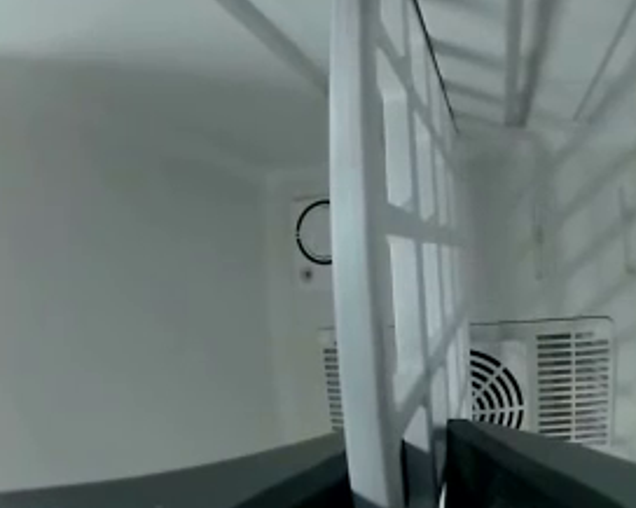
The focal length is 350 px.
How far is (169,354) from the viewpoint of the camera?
0.209 m

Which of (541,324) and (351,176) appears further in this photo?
(541,324)

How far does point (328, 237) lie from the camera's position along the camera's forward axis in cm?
25.2

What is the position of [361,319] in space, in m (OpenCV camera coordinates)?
(0.008, 0.012, 0.067)

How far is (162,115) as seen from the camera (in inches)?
7.62

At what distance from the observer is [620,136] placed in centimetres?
15.9

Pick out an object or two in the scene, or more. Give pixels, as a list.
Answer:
- shelf (393, 249)

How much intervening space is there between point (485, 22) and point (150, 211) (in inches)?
7.59

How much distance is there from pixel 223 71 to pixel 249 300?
0.152 metres

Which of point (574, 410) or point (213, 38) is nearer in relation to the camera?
point (213, 38)

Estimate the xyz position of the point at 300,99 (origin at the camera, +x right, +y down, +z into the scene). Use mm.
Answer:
(-11, -72, 163)

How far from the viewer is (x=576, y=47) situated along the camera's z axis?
0.105 m

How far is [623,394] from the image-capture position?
15.9 centimetres

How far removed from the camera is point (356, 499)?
67mm

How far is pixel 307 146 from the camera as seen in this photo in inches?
8.73

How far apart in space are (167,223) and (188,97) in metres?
0.073

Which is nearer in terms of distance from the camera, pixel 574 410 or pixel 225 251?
pixel 574 410

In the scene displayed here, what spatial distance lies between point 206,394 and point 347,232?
197 millimetres
